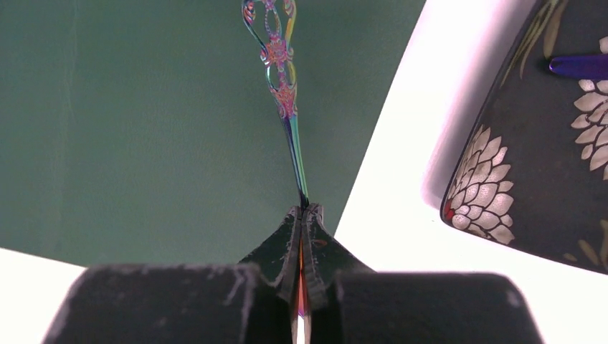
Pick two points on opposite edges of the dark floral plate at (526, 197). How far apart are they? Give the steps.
True span ≈ 17.5 cm
Edge pixels: (524, 25), (524, 251)
Apparent span = 251 - 25 = 226 px
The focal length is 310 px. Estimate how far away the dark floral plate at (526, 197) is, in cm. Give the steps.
Distance = focal length × true span / apparent span = 310 × 17.5 / 226 = 24.0 cm
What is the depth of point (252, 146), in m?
0.242
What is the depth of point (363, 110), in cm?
23.4
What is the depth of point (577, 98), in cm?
22.6
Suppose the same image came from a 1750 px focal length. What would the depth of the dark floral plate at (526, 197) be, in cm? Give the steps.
Distance = focal length × true span / apparent span = 1750 × 17.5 / 226 = 135.5 cm
